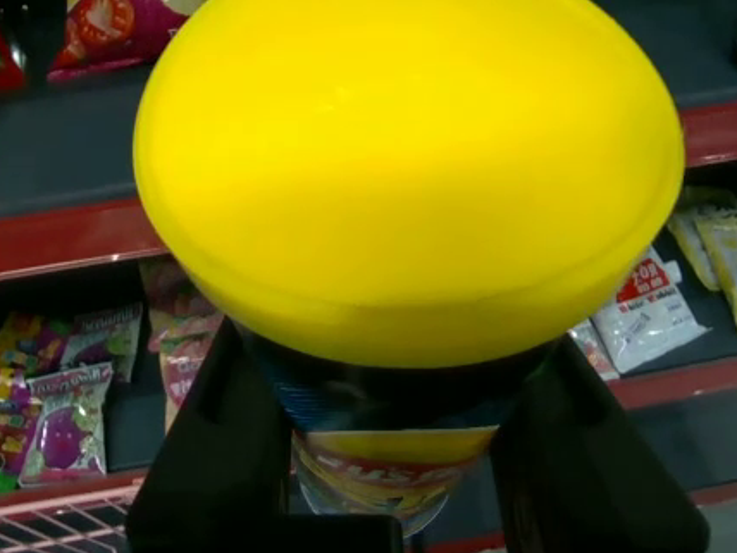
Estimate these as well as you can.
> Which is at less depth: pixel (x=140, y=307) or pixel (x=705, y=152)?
pixel (x=705, y=152)
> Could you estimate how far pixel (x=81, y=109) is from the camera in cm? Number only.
43
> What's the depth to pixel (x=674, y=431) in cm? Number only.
110
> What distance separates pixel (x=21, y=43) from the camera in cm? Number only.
49
